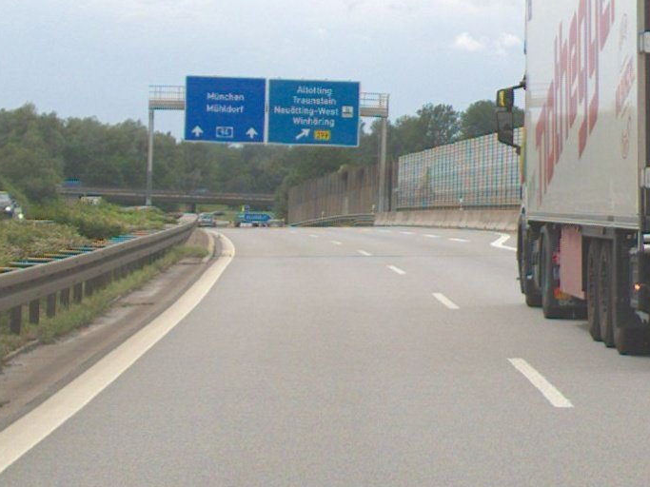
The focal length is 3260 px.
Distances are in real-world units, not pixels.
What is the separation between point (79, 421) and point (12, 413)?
49.8 inches

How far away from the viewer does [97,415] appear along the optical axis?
21354 millimetres

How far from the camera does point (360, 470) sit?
16980 mm

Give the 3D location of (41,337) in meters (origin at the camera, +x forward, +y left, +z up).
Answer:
(29.75, 2.58, -0.85)

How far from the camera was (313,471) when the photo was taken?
1696cm

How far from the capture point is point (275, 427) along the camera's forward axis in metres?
20.1

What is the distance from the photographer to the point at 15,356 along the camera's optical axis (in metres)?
26.9

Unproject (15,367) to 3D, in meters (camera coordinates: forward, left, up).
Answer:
(26.31, 2.48, -0.99)

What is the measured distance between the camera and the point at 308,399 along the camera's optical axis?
886 inches

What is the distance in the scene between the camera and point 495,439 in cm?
1906

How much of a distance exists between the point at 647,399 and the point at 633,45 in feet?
22.6

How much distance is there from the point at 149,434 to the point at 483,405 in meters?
3.29

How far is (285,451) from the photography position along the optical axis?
60.0 ft

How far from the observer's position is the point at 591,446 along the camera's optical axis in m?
18.4

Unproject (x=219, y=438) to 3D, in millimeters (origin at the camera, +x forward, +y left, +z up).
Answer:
(19185, 618, -1137)
